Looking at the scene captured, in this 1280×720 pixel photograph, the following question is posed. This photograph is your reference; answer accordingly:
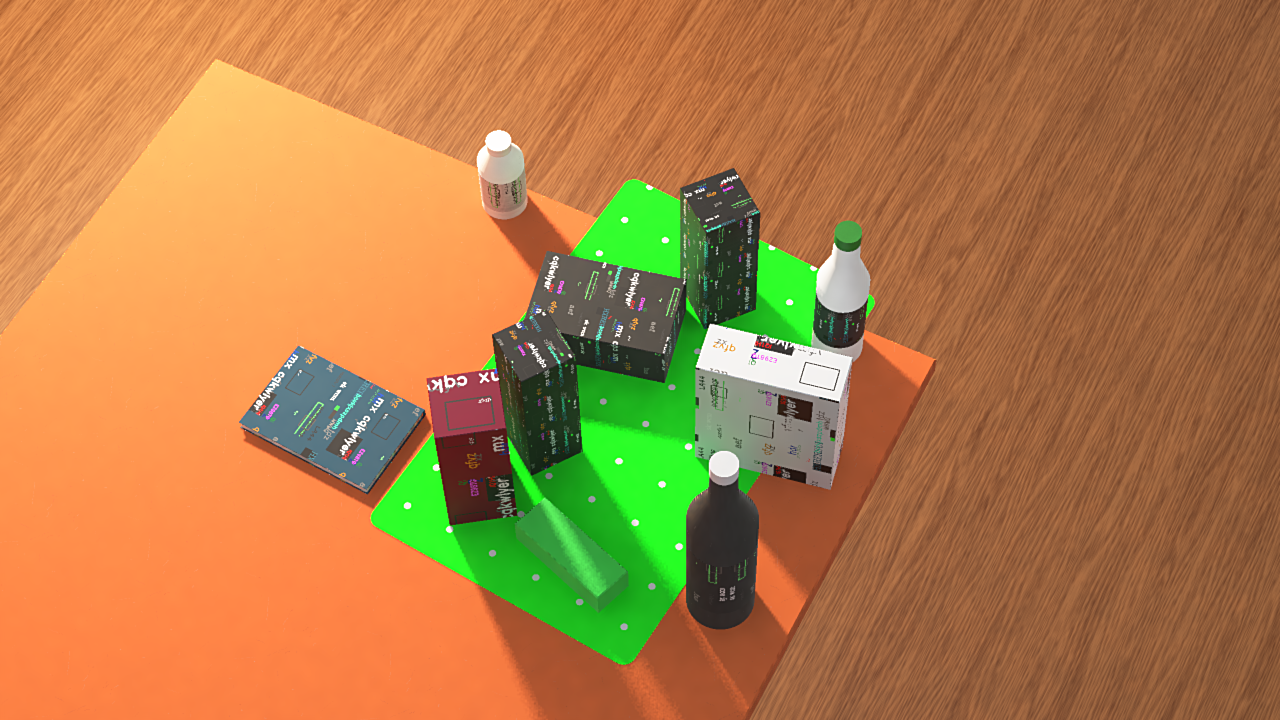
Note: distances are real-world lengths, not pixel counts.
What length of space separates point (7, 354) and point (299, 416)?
0.367 meters

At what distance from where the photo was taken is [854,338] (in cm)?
273.3

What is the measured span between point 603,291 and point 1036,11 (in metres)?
1.717

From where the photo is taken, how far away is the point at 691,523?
244.9cm

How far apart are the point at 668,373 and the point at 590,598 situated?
1.030 feet

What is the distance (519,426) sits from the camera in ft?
8.668

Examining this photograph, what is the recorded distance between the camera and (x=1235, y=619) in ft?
11.739

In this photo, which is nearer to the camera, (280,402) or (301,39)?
(280,402)

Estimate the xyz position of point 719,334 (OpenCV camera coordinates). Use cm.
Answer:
(8.6, -2.8, 257.2)

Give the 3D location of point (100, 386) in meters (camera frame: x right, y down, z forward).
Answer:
(-0.631, 0.031, 2.778)

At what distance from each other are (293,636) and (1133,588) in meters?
1.512

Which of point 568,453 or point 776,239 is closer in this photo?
point 568,453

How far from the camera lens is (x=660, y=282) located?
9.074 ft

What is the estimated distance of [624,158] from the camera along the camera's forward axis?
13.299ft

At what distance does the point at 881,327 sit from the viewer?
386.4 cm

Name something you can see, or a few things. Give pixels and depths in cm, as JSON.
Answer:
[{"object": "bottle", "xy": [721, 548], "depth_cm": 244.0}, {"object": "block", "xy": [571, 555], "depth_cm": 260.8}]

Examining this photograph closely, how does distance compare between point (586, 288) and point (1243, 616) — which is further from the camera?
point (1243, 616)

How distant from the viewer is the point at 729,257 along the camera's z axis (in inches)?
106.25
